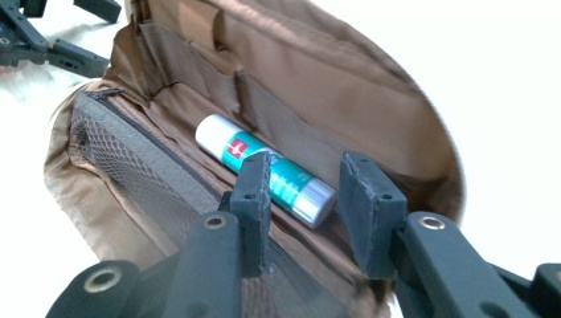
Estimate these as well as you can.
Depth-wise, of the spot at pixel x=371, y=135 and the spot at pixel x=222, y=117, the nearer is the spot at pixel x=371, y=135.
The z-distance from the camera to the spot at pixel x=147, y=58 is 21.2 cm.
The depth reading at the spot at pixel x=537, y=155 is 18.6 cm.
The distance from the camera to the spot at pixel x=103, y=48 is 29.5 cm.
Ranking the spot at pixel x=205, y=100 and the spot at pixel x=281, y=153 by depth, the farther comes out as the spot at pixel x=205, y=100.
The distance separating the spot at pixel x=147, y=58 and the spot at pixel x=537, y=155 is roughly 27.7 cm.
